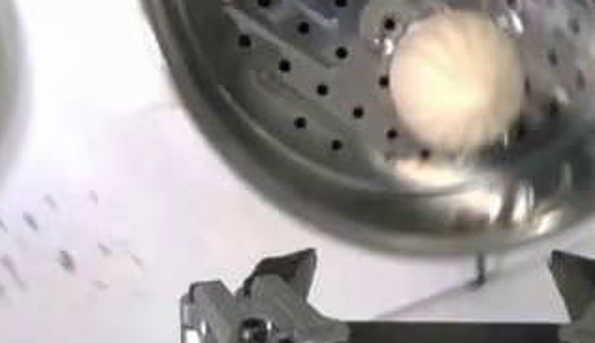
bun pixel: x=452, y=80
straight-line distance the spot at pixel x=432, y=81 to the spot at pixel x=582, y=195: 11cm
